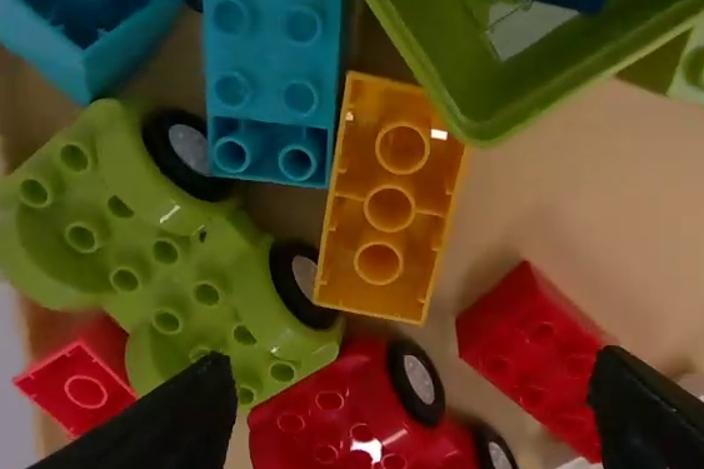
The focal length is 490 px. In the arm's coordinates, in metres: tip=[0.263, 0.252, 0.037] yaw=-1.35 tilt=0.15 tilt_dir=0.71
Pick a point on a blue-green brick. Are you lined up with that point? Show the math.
Blue-green brick: at (271, 45)
Going straight down, the gripper lands at: (423, 277)
Offset right in the picture ≈ -0.035 m
Offset up in the picture ≈ 0.061 m
Picture right, in the arm's axes = (cos(yaw), sin(yaw)) = (cos(-1.35), sin(-1.35)) = (0.219, -0.976)
Picture up, in the arm's axes = (-sin(yaw), cos(yaw)) = (0.976, 0.219)
Move = offset right · picture right + offset up · picture up = -0.035 · (0.219, -0.976) + 0.061 · (0.976, 0.219) = (0.052, 0.048) m
Target = tip + move = (0.263, 0.252) + (0.052, 0.048) = (0.315, 0.300) m
Length of the move = √(0.052² + 0.048²) = 0.071 m
Lined up (within 0.02 m)? 0.071 ≥ 0.02, so no
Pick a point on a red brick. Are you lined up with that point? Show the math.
Red brick: at (533, 355)
Going straight down, the gripper lands at: (423, 277)
Offset right in the picture ≈ 0.033 m
Offset up in the picture ≈ -0.030 m
Picture right, in the arm's axes = (cos(yaw), sin(yaw)) = (cos(-1.35), sin(-1.35)) = (0.219, -0.976)
Picture up, in the arm's axes = (-sin(yaw), cos(yaw)) = (0.976, 0.219)
Move = offset right · picture right + offset up · picture up = 0.033 · (0.219, -0.976) + (-0.030) · (0.976, 0.219) = (-0.022, -0.039) m
Target = tip + move = (0.263, 0.252) + (-0.022, -0.039) = (0.241, 0.213) m
Length of the move = √((-0.022)² + (-0.039)²) = 0.045 m
Lined up (within 0.02 m)? 0.045 ≥ 0.02, so no
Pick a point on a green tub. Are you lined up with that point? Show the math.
Green tub: at (488, 108)
Going straight down, the gripper lands at: (423, 277)
Offset right in the picture ≈ 0.014 m
Offset up in the picture ≈ 0.049 m
Picture right, in the arm's axes = (cos(yaw), sin(yaw)) = (cos(-1.35), sin(-1.35)) = (0.219, -0.976)
Picture up, in the arm's axes = (-sin(yaw), cos(yaw)) = (0.976, 0.219)
Move = offset right · picture right + offset up · picture up = 0.014 · (0.219, -0.976) + 0.049 · (0.976, 0.219) = (0.051, -0.003) m
Target = tip + move = (0.263, 0.252) + (0.051, -0.003) = (0.314, 0.249) m
Length of the move = √(0.051² + (-0.003)²) = 0.051 m
Lined up (within 0.02 m)? 0.051 ≥ 0.02, so no
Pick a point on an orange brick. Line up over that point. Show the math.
Orange brick: at (389, 199)
Going straight down, the gripper lands at: (423, 277)
Offset right in the picture ≈ -0.010 m
Offset up in the picture ≈ 0.021 m
Picture right, in the arm's axes = (cos(yaw), sin(yaw)) = (cos(-1.35), sin(-1.35)) = (0.219, -0.976)
Picture up, in the arm's axes = (-sin(yaw), cos(yaw)) = (0.976, 0.219)
Move = offset right · picture right + offset up · picture up = -0.010 · (0.219, -0.976) + 0.021 · (0.976, 0.219) = (0.018, 0.014) m
Target = tip + move = (0.263, 0.252) + (0.018, 0.014) = (0.281, 0.266) m
Length of the move = √(0.018² + 0.014²) = 0.023 m
Lined up before the move (within 0.02 m)? 0.023 ≥ 0.02, so no
